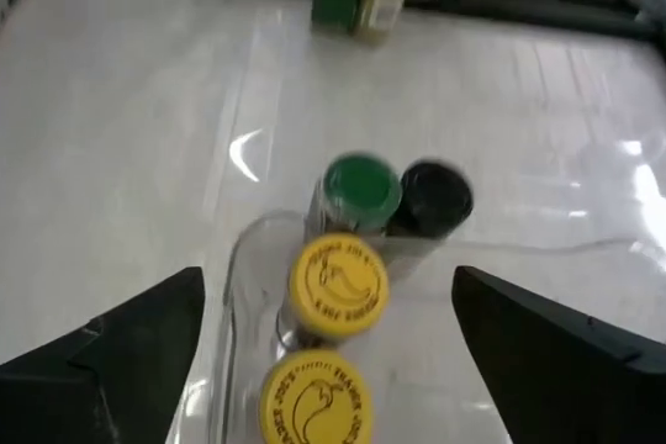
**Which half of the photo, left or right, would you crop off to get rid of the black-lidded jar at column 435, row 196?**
right

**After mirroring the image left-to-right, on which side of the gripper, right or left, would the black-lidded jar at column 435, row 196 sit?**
left

